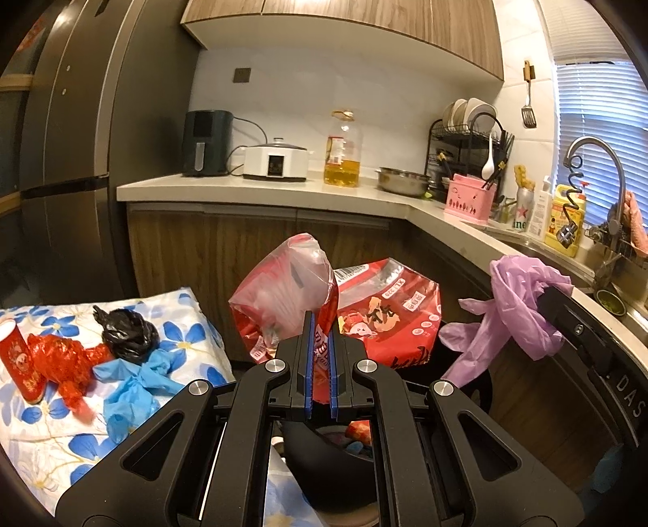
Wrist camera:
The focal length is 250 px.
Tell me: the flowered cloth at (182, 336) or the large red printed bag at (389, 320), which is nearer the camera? large red printed bag
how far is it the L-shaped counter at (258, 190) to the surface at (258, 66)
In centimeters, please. 86.0
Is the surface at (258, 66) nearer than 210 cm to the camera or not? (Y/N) Y
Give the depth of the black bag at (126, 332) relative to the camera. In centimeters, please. 22.6
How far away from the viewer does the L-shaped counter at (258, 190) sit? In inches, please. 26.3
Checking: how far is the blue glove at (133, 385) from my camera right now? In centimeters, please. 18.6
